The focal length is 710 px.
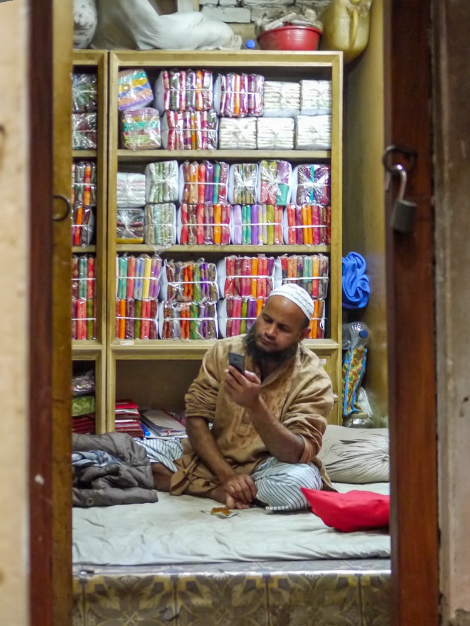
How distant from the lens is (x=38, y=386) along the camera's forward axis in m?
1.29

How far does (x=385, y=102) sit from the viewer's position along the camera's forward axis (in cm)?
148

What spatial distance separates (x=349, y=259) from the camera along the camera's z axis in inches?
160

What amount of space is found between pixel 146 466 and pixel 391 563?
156cm

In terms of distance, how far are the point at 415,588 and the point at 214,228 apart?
2675mm

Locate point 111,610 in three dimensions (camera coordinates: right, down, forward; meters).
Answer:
(-0.33, 0.79, 1.89)

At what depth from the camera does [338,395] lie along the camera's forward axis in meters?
3.83

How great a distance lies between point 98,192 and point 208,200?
23.1 inches

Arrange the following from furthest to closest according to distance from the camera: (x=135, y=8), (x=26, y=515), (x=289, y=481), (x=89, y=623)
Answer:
1. (x=135, y=8)
2. (x=289, y=481)
3. (x=89, y=623)
4. (x=26, y=515)

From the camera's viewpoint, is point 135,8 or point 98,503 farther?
point 135,8

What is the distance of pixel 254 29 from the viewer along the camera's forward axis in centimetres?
416

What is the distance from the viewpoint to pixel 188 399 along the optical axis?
2.89m

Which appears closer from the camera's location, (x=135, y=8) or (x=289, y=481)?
(x=289, y=481)

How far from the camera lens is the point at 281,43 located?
3852mm

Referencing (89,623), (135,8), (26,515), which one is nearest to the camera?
(26,515)

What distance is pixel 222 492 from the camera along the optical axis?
2688 mm

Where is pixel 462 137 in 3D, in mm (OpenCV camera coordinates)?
(457, -353, 1422)

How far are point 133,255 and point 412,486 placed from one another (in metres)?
2.72

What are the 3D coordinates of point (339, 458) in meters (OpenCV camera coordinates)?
(0.46, 0.65, 3.15)

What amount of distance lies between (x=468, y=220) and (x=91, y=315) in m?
2.71

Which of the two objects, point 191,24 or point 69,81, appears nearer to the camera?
point 69,81

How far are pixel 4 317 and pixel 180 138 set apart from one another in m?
2.76

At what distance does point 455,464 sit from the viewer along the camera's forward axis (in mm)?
1402
